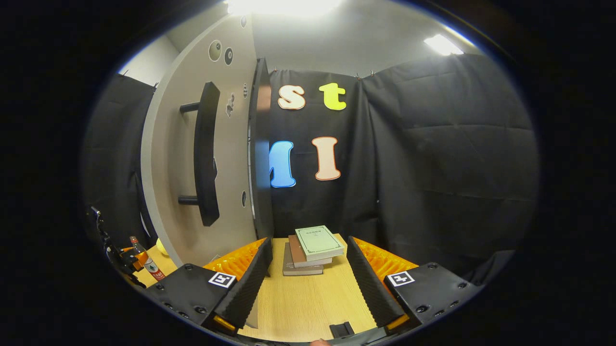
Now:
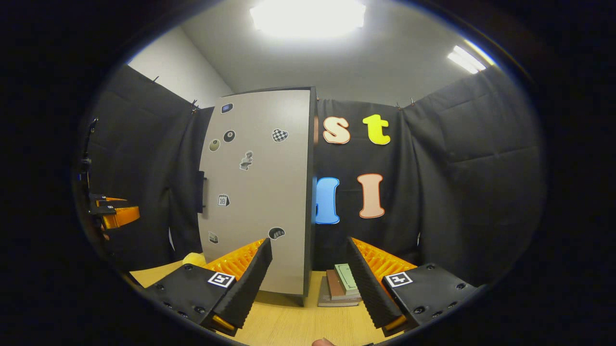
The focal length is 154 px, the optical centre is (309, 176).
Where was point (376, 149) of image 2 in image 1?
[331, 114]
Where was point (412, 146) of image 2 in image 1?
[368, 112]
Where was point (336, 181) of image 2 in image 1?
[290, 145]
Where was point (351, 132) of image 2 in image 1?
[306, 98]
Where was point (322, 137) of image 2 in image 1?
[276, 104]
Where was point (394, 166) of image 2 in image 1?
[350, 130]
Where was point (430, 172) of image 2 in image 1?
[387, 136]
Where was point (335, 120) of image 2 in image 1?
[290, 88]
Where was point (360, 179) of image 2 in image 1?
[314, 141]
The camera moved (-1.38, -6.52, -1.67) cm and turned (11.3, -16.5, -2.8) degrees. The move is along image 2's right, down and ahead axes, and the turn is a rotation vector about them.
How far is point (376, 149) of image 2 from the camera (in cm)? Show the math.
In image 1: (331, 114)
Lens distortion: too large to triangulate
Estimated depth ~ 90.2 cm
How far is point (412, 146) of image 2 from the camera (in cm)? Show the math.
In image 1: (368, 112)
Lens distortion: too large to triangulate
Estimated depth ~ 82.1 cm
